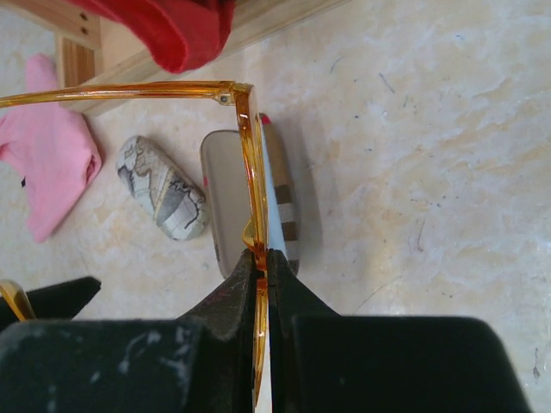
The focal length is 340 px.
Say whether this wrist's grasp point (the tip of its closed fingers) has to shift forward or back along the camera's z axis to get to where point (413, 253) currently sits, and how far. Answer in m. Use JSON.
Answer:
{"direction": "forward", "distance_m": 0.141}

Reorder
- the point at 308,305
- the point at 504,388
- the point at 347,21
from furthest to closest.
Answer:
the point at 347,21 → the point at 308,305 → the point at 504,388

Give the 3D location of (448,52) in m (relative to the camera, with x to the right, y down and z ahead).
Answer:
(0.146, -0.133, 0.283)

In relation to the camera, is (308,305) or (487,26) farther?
(487,26)

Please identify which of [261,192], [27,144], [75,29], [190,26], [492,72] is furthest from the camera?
[27,144]

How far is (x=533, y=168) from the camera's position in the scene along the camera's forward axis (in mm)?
253

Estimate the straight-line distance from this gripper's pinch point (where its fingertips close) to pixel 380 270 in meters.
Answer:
0.185

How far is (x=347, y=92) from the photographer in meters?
0.322

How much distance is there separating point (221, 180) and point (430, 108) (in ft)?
0.663

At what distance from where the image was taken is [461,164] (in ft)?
0.903

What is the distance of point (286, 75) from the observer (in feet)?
1.161

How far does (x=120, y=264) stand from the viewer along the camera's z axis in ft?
1.516

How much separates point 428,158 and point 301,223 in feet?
0.427

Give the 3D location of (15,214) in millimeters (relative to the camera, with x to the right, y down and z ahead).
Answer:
(-464, 10, 595)

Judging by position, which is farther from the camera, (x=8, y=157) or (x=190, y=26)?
(x=8, y=157)

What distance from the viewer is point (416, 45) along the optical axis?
29.5 cm

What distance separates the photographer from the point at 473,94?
27.3 centimetres

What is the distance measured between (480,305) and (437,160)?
0.122m

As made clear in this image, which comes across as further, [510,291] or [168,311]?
[168,311]

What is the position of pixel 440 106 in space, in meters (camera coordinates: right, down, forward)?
(0.140, -0.088, 0.284)

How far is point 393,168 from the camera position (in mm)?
300

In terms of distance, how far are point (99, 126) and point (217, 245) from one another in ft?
1.018

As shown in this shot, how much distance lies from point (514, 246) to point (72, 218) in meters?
0.560

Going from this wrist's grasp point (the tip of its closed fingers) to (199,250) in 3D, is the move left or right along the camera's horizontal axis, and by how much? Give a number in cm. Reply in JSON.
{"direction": "left", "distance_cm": 8.6}

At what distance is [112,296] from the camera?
0.468m

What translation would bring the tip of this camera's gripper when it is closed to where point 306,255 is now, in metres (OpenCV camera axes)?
(0.035, 0.026, 0.187)

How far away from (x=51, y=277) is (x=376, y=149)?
21.03 inches
